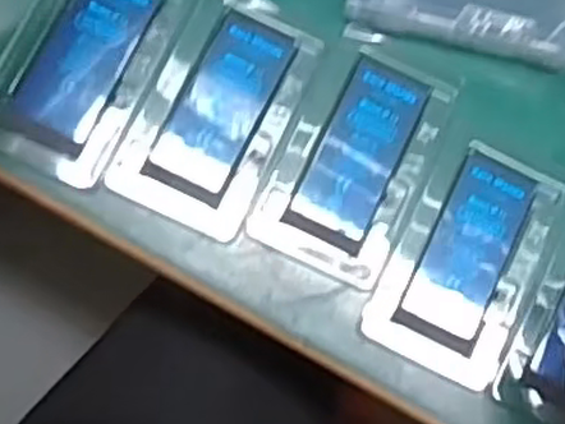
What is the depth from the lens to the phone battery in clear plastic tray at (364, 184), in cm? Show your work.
Edges: (403, 63), (305, 265)
Physical size across the line of sight ≈ 11.9 cm
Size in the image = √((403 − 305)² + (265 − 63)²) = 225 px
Focal length ≈ 870 px
Distance from the camera = focal length × physical size ÷ size in the image = 870 × 11.9 ÷ 225 = 46.0 cm
